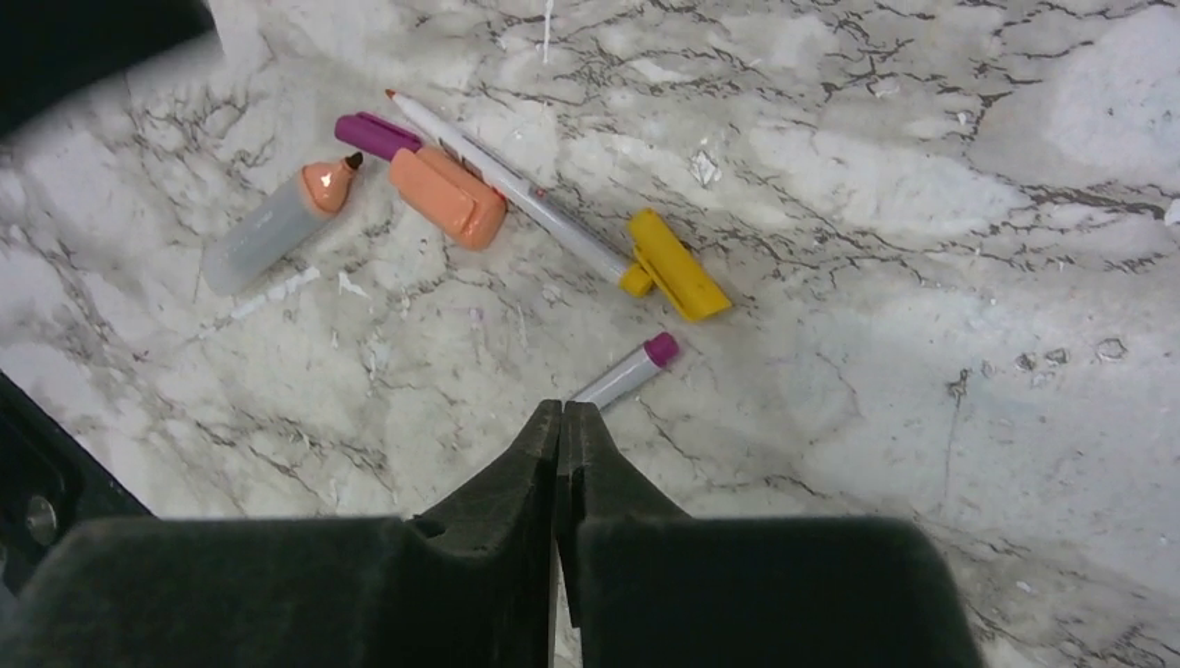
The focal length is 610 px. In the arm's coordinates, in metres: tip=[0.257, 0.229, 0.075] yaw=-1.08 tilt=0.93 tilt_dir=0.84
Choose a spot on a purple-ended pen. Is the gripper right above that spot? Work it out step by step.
Purple-ended pen: at (649, 358)
Going straight down, the gripper lands at: (649, 387)
Gap right in the image ≈ 0.003 m
Gap up in the image ≈ 0.011 m
Image right, in the arm's axes = (cos(yaw), sin(yaw)) = (cos(-1.08), sin(-1.08)) = (0.471, -0.882)
Image up, in the arm's axes = (-sin(yaw), cos(yaw)) = (0.882, 0.471)
Move = gap right × image right + gap up × image up = 0.003 × (0.471, -0.882) + 0.011 × (0.882, 0.471) = (0.011, 0.003) m
Target = tip + move = (0.257, 0.229) + (0.011, 0.003) = (0.268, 0.232) m
Length of the move = √(0.011² + 0.003²) = 0.011 m
Lined up (within 0.02 m)? 0.011 < 0.02, so yes
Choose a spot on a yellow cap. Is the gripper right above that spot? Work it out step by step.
Yellow cap: at (670, 265)
Going straight down, the gripper lands at: (649, 387)
Gap right in the image ≈ 0.011 m
Gap up in the image ≈ 0.040 m
Image right, in the arm's axes = (cos(yaw), sin(yaw)) = (cos(-1.08), sin(-1.08)) = (0.471, -0.882)
Image up, in the arm's axes = (-sin(yaw), cos(yaw)) = (0.882, 0.471)
Move = gap right × image right + gap up × image up = 0.011 × (0.471, -0.882) + 0.040 × (0.882, 0.471) = (0.040, 0.009) m
Target = tip + move = (0.257, 0.229) + (0.040, 0.009) = (0.297, 0.238) m
Length of the move = √(0.040² + 0.009²) = 0.041 m
Lined up (within 0.02 m)? 0.041 ≥ 0.02, so no
